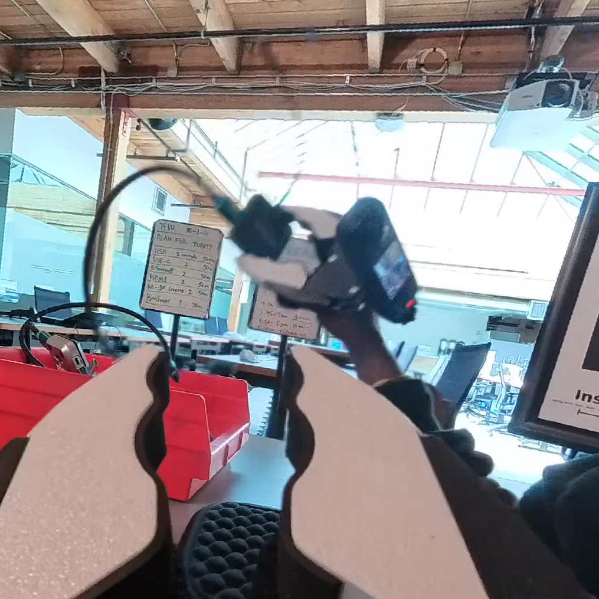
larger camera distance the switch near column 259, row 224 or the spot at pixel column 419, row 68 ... spot at pixel column 419, row 68
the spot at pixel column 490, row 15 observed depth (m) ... 4.21
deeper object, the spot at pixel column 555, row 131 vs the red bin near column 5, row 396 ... spot at pixel column 555, row 131
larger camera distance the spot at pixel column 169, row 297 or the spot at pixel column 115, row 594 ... spot at pixel column 169, row 297
